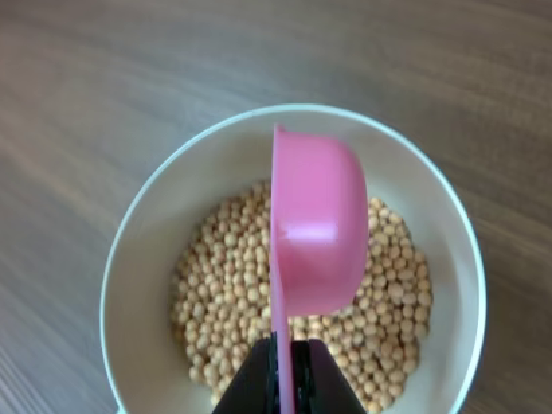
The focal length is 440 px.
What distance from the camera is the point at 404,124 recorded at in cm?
29.5

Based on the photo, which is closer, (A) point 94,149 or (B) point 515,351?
(B) point 515,351

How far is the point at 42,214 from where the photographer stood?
0.380 m

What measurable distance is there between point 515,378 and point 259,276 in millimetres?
147

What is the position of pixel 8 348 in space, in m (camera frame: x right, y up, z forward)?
(-0.209, -0.111, 0.347)

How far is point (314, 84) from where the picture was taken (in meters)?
0.330

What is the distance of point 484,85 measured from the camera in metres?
0.285

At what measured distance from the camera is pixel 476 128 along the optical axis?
10.93 inches

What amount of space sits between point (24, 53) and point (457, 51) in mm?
428

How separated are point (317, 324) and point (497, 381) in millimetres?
106

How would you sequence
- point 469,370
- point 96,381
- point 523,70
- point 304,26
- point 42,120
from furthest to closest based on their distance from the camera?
point 42,120 > point 304,26 > point 96,381 > point 523,70 > point 469,370

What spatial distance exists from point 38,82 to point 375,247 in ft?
1.272

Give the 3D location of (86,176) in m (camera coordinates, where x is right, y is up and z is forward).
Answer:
(-0.161, 0.026, 0.376)

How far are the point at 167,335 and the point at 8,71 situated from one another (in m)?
0.384

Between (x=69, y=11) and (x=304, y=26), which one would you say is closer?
(x=304, y=26)

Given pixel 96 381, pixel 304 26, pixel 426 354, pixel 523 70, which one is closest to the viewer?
pixel 426 354

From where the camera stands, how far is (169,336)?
0.228m

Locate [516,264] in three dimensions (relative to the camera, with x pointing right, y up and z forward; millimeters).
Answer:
(139, -33, 245)

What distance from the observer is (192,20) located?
1.296 feet

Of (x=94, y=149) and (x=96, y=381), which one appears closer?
(x=96, y=381)

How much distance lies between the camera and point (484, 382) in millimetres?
233

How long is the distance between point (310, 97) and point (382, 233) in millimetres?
142

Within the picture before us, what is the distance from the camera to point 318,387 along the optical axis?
0.069 metres
